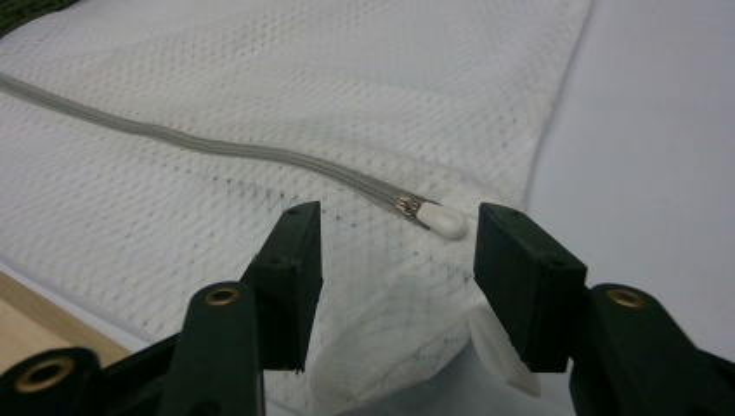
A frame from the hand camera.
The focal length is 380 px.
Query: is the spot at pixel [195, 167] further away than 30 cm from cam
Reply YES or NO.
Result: NO
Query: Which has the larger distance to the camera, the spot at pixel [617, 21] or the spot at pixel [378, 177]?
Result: the spot at pixel [617, 21]
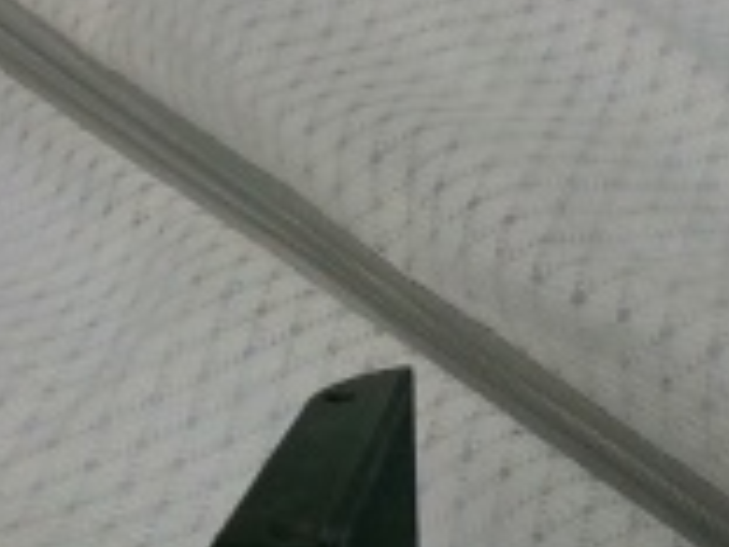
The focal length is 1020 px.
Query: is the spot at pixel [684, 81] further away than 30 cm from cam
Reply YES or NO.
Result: NO
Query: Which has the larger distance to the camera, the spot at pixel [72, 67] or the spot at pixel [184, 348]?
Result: the spot at pixel [72, 67]
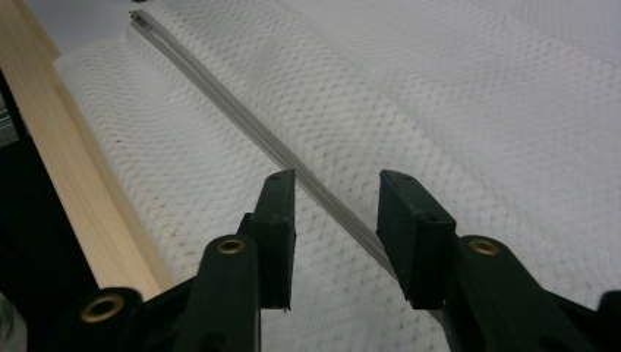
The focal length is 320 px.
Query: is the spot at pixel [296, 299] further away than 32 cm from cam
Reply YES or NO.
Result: NO
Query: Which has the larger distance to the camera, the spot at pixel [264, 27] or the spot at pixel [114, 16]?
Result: the spot at pixel [114, 16]
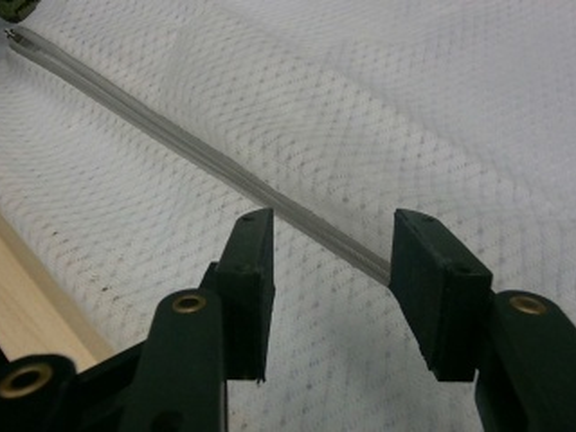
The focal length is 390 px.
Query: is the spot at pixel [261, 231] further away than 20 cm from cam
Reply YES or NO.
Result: NO
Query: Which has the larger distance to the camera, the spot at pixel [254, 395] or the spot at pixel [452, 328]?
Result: the spot at pixel [254, 395]
